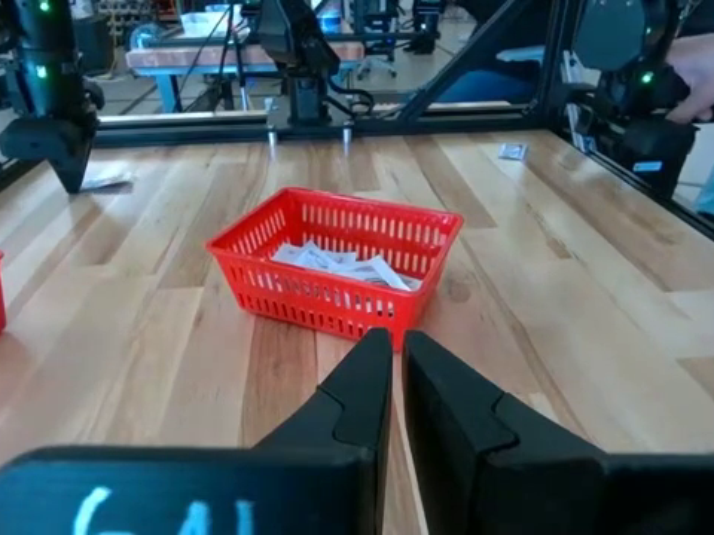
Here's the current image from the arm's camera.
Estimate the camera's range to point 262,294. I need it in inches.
12.9 inches
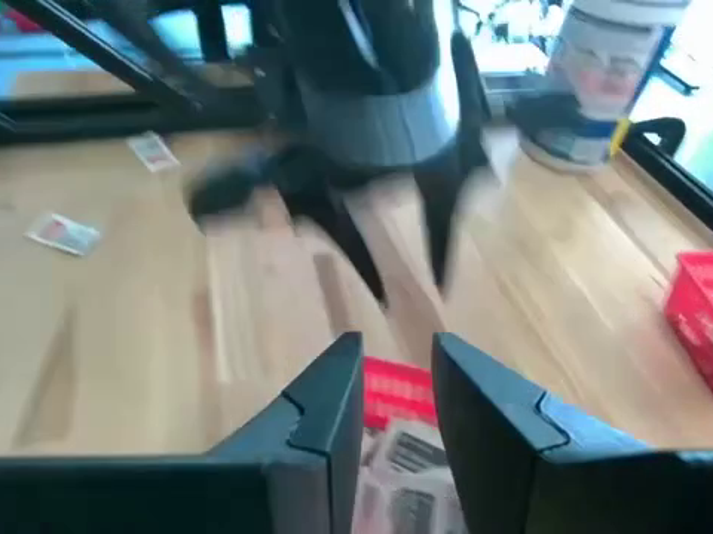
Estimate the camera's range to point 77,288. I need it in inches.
15.4 inches
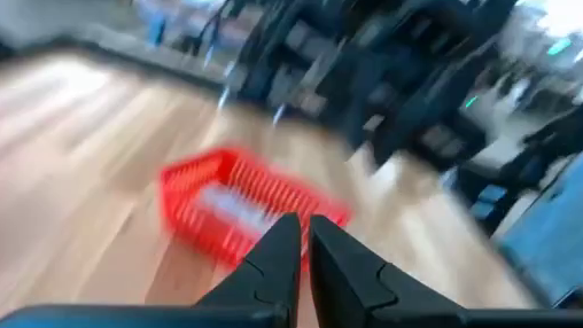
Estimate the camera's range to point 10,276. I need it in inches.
9.4 inches
